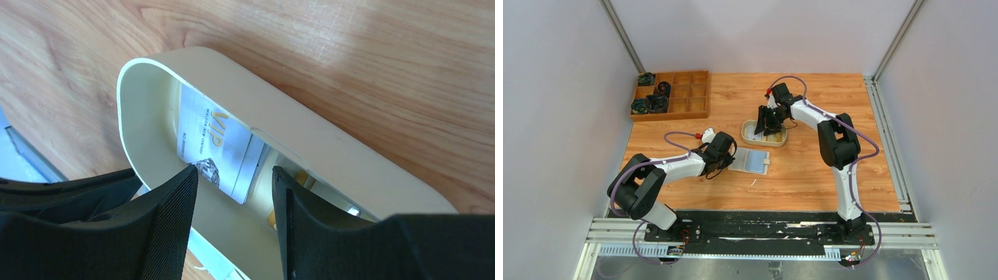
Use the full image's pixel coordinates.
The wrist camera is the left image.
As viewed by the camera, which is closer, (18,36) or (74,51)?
(74,51)

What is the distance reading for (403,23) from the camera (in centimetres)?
9.0

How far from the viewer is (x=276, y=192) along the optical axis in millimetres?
127

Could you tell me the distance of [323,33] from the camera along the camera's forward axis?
0.351ft

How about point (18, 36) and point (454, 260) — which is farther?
point (18, 36)

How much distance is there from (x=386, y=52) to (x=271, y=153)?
2.99 inches

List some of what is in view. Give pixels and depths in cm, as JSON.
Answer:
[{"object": "oval tray", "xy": [326, 158], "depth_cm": 9.5}]

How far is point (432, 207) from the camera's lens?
3.75 inches

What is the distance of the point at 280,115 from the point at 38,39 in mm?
310

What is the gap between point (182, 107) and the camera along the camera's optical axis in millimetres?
163

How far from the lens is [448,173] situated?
0.104m

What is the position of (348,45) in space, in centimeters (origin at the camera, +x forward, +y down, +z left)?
(10.4, -3.9, -4.3)

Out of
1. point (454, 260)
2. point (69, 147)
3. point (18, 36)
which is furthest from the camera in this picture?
point (69, 147)

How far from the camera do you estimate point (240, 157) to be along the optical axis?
0.504ft

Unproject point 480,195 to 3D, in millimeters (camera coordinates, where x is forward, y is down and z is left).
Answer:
(101, 23, -96)

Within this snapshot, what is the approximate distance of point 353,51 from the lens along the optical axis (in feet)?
0.339

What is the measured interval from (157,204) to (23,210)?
0.197 metres

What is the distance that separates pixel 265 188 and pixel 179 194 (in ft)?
0.241
